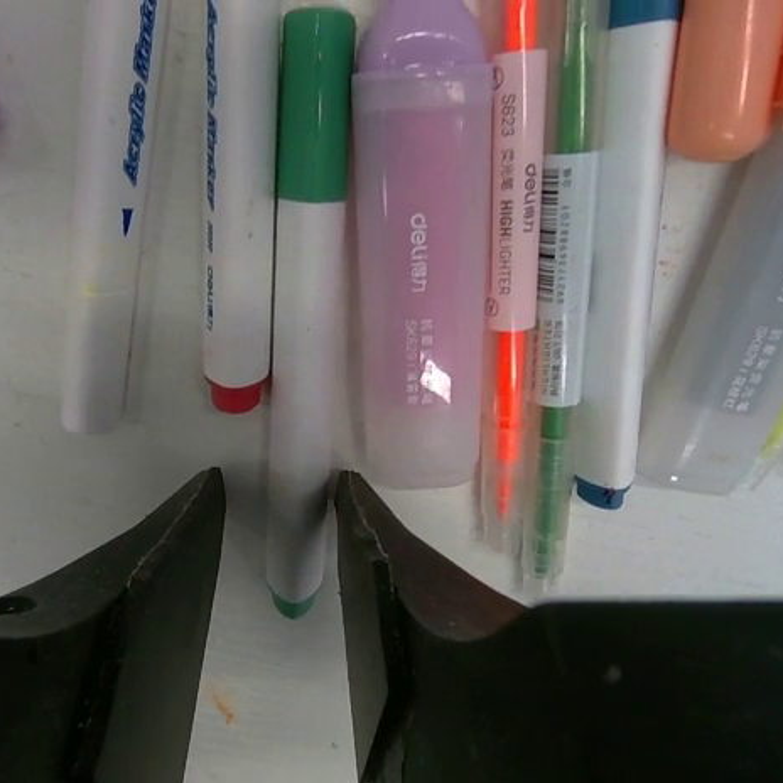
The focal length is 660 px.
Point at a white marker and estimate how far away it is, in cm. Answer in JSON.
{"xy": [125, 32], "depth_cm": 11.0}
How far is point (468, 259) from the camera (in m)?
0.121
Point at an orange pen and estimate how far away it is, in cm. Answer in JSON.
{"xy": [518, 66], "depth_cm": 11.2}
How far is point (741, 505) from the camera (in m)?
0.155
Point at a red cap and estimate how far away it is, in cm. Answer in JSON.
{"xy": [230, 400], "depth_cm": 13.3}
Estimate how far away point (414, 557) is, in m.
0.095
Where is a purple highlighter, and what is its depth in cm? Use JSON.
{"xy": [426, 83], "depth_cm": 10.9}
